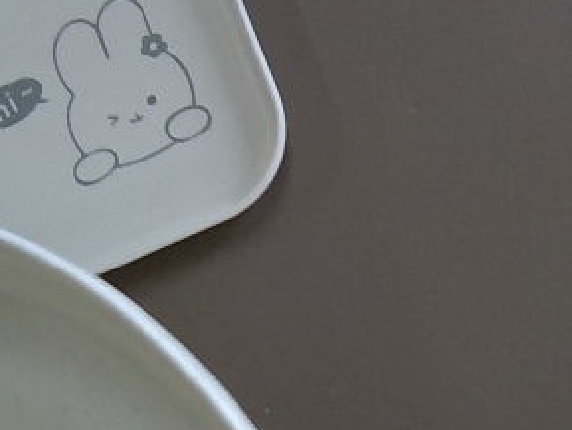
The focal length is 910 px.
> Range to the spot at (477,153)?
A: 179 millimetres B: 332 millimetres C: 617 millimetres D: 1147 millimetres
B: 332 millimetres
> Range to the spot at (337,187)?
A: 176 millimetres B: 343 millimetres C: 666 millimetres D: 1296 millimetres
B: 343 millimetres
> Range to the spot at (371,84)?
A: 343 millimetres B: 1351 millimetres C: 681 millimetres D: 173 millimetres
A: 343 millimetres
> Range to the spot at (315,230)?
A: 343 millimetres B: 494 millimetres
A: 343 millimetres
> Range to the spot at (357,111)?
A: 210 millimetres B: 561 millimetres C: 128 millimetres D: 343 millimetres
D: 343 millimetres
> Range to the spot at (325,365)?
A: 338 millimetres B: 621 millimetres
A: 338 millimetres
> Distance from the spot at (477,153) to the spot at (325,365)?
A: 95 millimetres B: 154 millimetres C: 36 millimetres D: 59 millimetres
A: 95 millimetres
